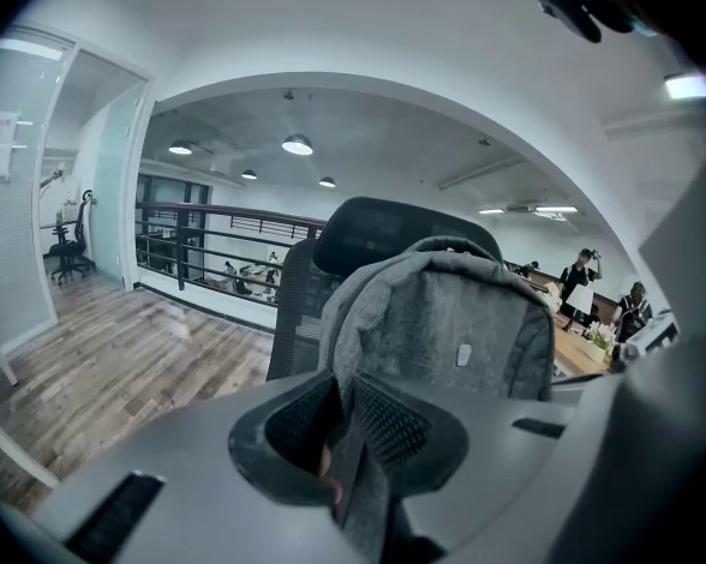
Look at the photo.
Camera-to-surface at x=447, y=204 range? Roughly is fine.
5.4 metres

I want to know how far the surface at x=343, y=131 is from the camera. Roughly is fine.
3.4 metres

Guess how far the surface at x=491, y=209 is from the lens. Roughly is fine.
4.9 metres

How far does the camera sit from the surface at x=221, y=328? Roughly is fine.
1.3 metres

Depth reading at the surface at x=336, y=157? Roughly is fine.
4.6 metres

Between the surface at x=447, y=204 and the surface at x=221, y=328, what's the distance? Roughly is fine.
6.6 metres

